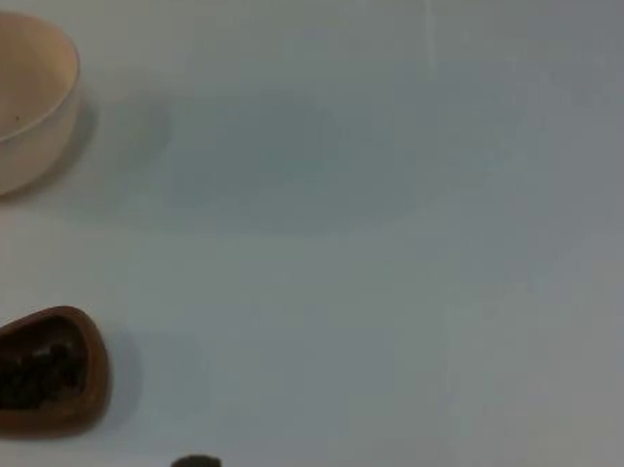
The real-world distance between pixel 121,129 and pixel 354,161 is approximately 6.6 inches.
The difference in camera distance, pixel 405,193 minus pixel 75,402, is 5.0 inches.
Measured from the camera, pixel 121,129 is 23.5 inches away.
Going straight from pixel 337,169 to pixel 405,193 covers 1.9 inches.
